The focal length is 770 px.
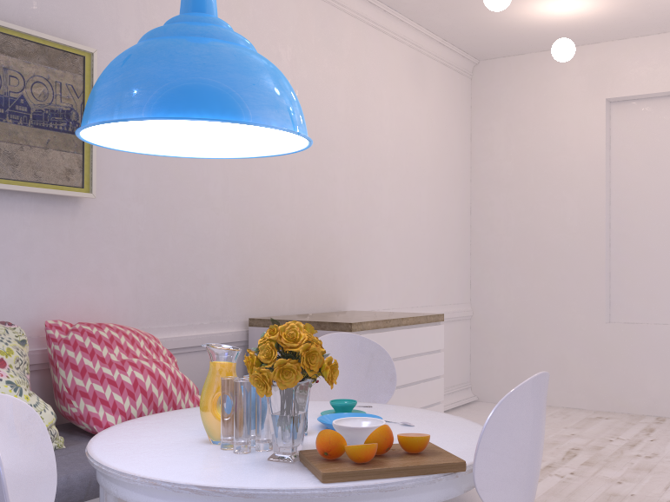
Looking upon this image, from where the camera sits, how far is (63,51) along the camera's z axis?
10.4 ft

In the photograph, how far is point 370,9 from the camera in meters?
5.26

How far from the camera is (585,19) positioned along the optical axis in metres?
5.55

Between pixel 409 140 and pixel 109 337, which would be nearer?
pixel 109 337

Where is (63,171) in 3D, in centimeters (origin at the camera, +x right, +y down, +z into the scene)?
(-109, -32, 316)

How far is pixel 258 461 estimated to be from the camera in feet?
6.15

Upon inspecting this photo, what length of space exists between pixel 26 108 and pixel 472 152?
4.37 meters

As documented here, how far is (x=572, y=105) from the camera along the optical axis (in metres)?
6.20

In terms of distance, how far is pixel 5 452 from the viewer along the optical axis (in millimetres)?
1604

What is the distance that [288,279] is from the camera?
4493 millimetres

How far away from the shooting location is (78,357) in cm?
294

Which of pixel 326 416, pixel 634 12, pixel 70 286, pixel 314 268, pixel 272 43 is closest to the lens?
pixel 326 416

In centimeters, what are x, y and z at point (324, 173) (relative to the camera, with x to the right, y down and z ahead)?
(-6, -48, 482)

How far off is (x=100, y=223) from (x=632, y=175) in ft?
14.2

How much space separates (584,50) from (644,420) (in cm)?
294

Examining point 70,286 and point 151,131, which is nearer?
point 151,131

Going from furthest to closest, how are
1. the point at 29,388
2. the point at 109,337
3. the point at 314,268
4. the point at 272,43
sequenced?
1. the point at 314,268
2. the point at 272,43
3. the point at 109,337
4. the point at 29,388

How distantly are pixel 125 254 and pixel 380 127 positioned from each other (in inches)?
95.9

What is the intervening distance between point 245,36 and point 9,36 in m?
1.48

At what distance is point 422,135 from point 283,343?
432 cm

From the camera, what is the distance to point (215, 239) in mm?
3983

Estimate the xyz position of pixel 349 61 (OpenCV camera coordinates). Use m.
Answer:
(0.10, -1.24, 5.07)

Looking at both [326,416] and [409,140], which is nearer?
[326,416]
